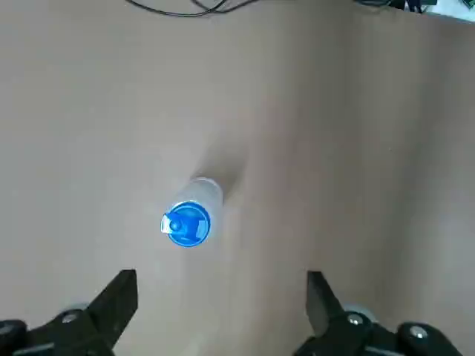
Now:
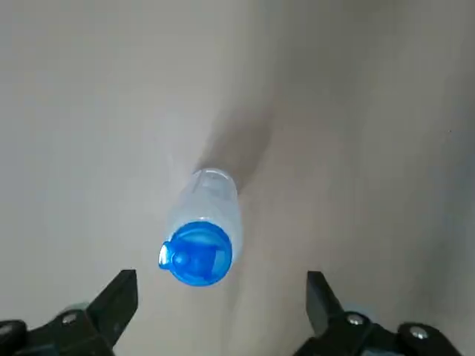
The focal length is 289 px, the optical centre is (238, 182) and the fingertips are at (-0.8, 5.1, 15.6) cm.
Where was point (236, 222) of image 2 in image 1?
[220, 216]
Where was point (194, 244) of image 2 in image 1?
[185, 216]
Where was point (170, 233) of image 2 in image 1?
[169, 209]
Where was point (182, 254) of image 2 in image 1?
[176, 222]
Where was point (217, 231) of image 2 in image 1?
[200, 209]
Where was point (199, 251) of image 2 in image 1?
[188, 220]
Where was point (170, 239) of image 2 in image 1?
[169, 211]
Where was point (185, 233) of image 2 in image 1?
[178, 208]
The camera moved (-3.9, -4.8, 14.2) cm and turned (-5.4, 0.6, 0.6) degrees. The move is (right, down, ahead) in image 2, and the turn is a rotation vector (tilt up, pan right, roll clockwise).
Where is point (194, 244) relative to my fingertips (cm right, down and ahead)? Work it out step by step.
Match in image 1: (185, 216)
Lens distortion: small
With the camera's turn undone = (185, 216) rotated by (5.4, -0.6, -0.6) degrees = (182, 189)
Shift in y = 189 − 244 = -55 px
Pixels from centre = 189 − 182 = 7 px
Depth = (focal length × move down − pixels from centre × move ahead) ÷ shift = (289 × (-4.8) − 7 × 14.2) ÷ (-55) = (-1387.2 − 99.4) ÷ (-55) = -1486.6 ÷ (-55) = 27.0 cm
Right of the camera = (x − centre x) × depth ÷ focal length = (194 − 238) × 27.0 ÷ 289 = -4.1 cm
Down from the camera = (y − centre y) × depth ÷ focal length = (244 − 182) × 27.0 ÷ 289 = 5.8 cm
From the fingertips = (right, down, depth) − fingertips = (-4.1, 5.8, 27.0) − (-0.8, 5.1, 15.6) = (-3.3, 0.7, 11.4) cm
Between the fingers? no
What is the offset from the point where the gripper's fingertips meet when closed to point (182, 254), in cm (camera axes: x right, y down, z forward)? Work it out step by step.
Match in image 1: (176, 222)
Lens distortion: small
With the camera's turn undone = (176, 222) rotated by (5.4, -0.6, -0.6) degrees = (174, 195)
Shift in y = 195 − 254 = -59 px
Pixels from centre = 195 − 182 = 13 px
Depth = (focal length × move down − pixels from centre × move ahead) ÷ shift = (289 × (-4.8) − 13 × 14.2) ÷ (-59) = (-1387.2 − 184.6) ÷ (-59) = -1571.8 ÷ (-59) = 26.6 cm
Right of the camera ≈ -5.3 cm
Down from the camera ≈ 6.7 cm
From the fingertips = (right, down, depth) − fingertips = (-5.3, 6.7, 26.6) − (-0.8, 5.1, 15.6) = (-4.5, 1.6, 11.0) cm
Between the fingers? no
